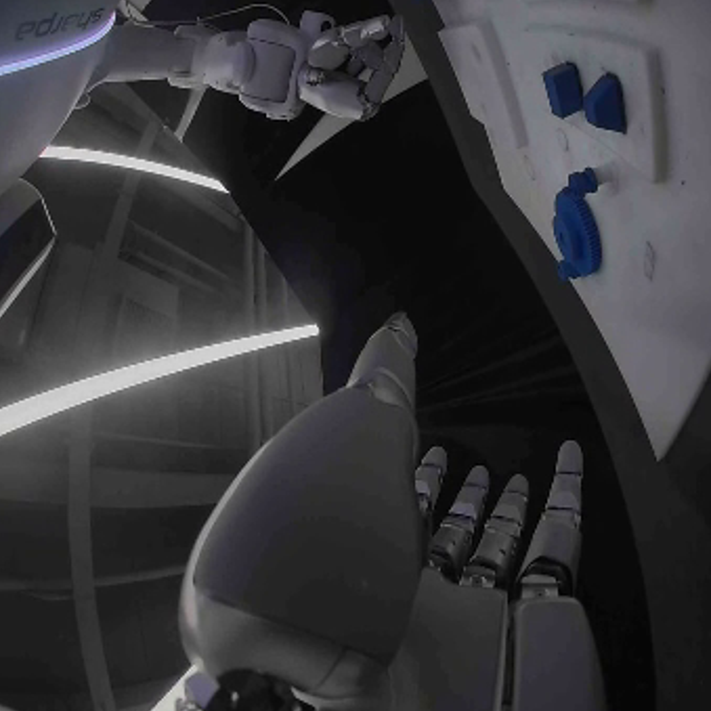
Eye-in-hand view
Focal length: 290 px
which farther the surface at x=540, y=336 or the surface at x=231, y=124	The surface at x=231, y=124.
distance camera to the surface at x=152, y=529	171 centimetres.
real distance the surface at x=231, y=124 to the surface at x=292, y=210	52 centimetres.
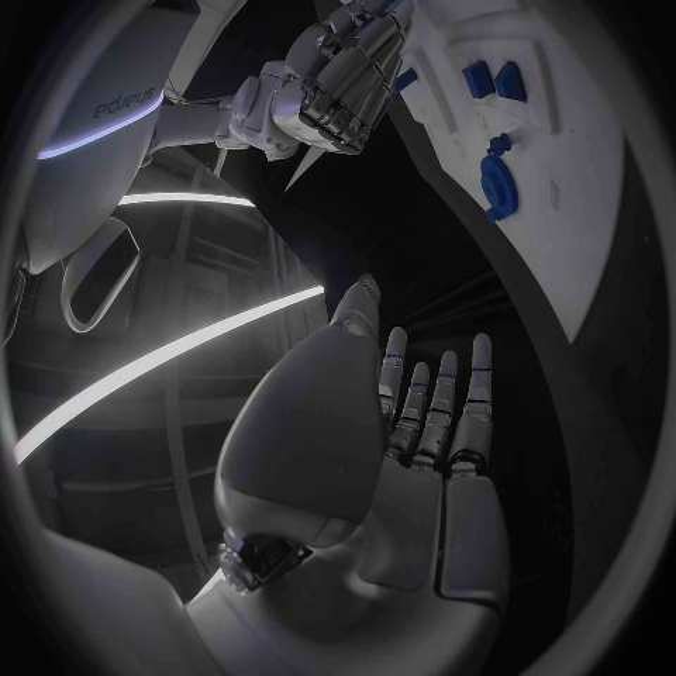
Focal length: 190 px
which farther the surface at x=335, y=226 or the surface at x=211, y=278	The surface at x=211, y=278.
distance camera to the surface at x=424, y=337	105 centimetres.
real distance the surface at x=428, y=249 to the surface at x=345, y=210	68 centimetres.
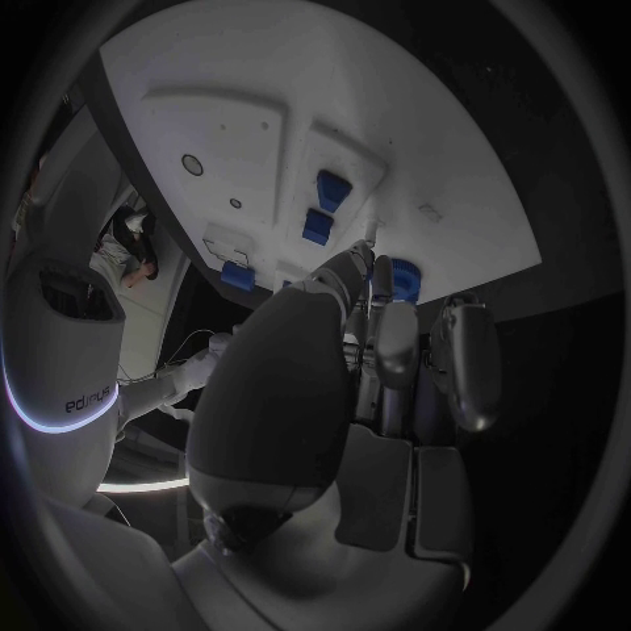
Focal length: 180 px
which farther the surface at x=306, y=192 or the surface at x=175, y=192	The surface at x=175, y=192.
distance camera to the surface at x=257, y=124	8 centimetres.
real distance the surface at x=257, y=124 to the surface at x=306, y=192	6 centimetres.
